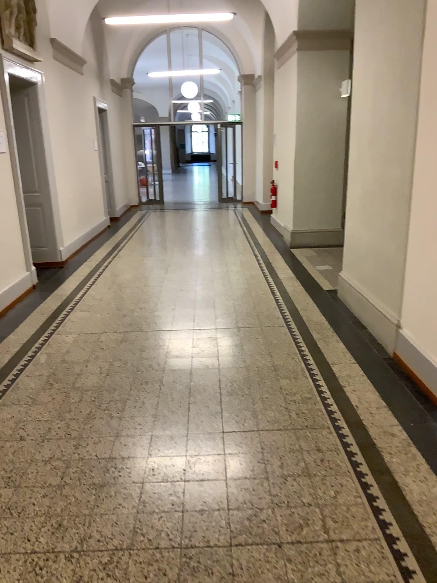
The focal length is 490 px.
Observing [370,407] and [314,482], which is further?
[370,407]

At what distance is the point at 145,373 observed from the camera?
346cm

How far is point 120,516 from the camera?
2117 millimetres

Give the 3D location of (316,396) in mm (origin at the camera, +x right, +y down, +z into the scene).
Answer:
(627, 705, 3084)

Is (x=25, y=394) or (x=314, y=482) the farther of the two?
(x=25, y=394)

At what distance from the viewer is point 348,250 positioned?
4703 mm

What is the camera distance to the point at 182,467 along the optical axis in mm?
2441

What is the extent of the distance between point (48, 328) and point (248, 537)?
2.94 meters

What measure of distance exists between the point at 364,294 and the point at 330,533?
263 cm

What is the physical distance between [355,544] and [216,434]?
3.18ft

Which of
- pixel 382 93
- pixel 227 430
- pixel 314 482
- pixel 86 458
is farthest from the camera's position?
pixel 382 93

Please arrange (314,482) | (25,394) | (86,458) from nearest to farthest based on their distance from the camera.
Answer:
(314,482) < (86,458) < (25,394)

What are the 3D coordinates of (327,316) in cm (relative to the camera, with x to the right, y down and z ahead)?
(100, 28, 439)

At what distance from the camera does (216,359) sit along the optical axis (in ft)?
12.0

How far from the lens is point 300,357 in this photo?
3635 millimetres

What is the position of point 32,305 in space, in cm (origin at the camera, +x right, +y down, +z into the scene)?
(-187, 20, 491)

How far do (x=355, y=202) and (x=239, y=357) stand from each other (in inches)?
74.4

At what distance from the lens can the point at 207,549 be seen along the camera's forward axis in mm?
1943

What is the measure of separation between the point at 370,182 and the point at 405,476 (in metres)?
2.52

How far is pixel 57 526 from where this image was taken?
6.80ft

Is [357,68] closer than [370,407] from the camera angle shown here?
No

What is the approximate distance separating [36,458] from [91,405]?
551 millimetres

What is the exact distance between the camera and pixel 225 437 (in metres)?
2.68
